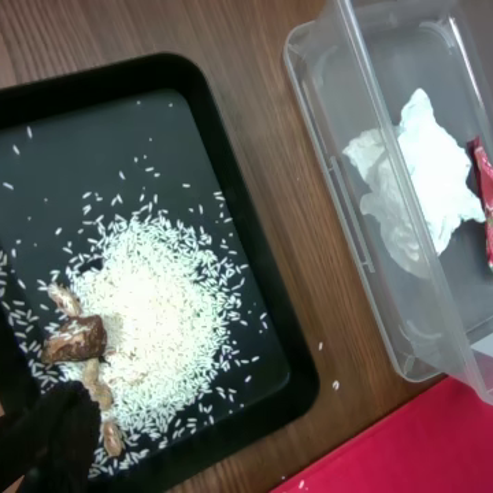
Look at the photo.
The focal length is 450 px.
What's the end-effector-frame vertical offset between the gripper's line and the black tray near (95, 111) (mm)?

up: 21 millimetres

How far forward is the black tray, measured from the fingertips along where the gripper points (mm)?

around 254 millimetres

Tell me the sideways distance I'd have to cover to line up with the black tray. Answer in mm.

left: 153 millimetres

